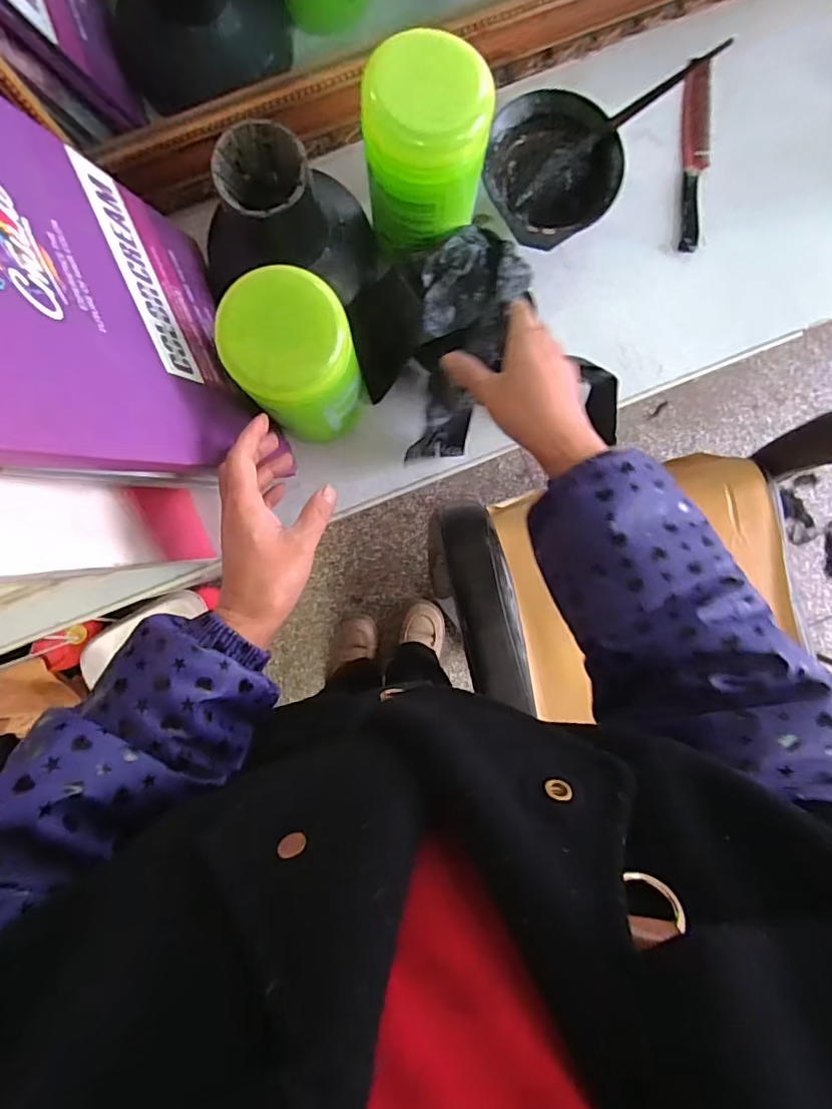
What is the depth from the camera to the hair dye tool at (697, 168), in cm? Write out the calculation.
Edges: (697, 64), (693, 252)
Real span across the view ≈ 18.4 cm
Apparent span = √((697 - 693)² + (252 - 64)²) = 188 px
Focal length ≈ 560 px
Distance from the camera = focal length × real span / apparent span = 560 × 18.4 / 188 = 54.8 cm
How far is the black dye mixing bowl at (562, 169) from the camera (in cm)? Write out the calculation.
Edges: (549, 88), (549, 251)
Real span across the view ≈ 15.2 cm
Apparent span = 251 - 88 = 163 px
Distance from the camera = focal length × real span / apparent span = 560 × 15.2 / 163 = 52.2 cm
